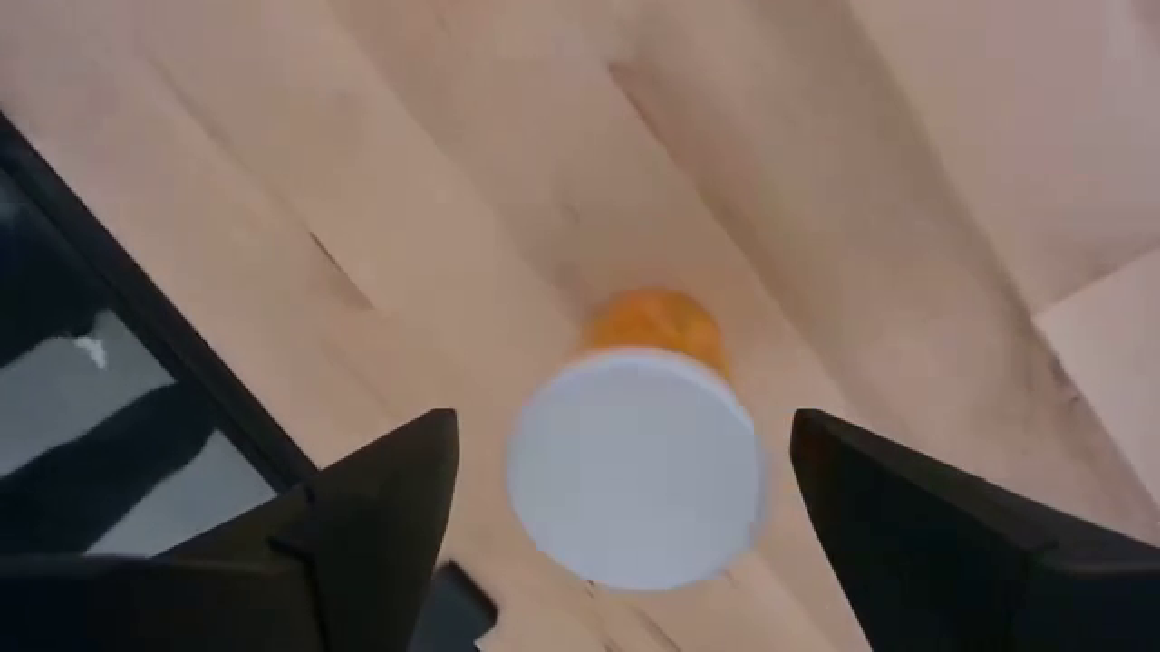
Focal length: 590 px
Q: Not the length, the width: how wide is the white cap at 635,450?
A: about 4.3cm
